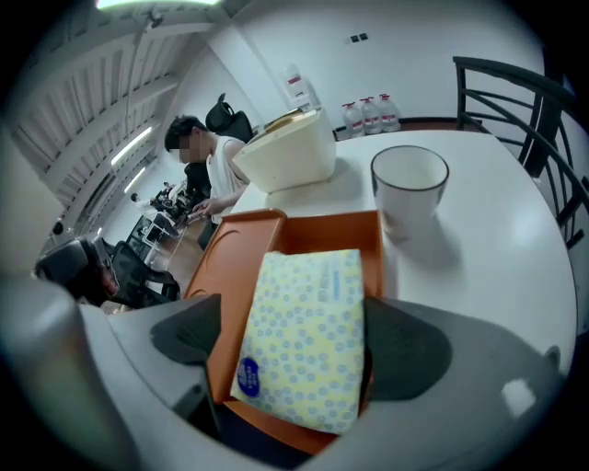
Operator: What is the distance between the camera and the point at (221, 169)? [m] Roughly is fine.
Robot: 0.70 m.
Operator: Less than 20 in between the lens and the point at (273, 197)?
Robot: Yes.
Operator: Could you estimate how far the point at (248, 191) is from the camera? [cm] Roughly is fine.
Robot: 46 cm.
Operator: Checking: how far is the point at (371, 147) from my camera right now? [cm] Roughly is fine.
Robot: 29 cm.
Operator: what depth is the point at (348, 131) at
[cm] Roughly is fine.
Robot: 181 cm.
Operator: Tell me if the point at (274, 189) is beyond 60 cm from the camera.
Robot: No.
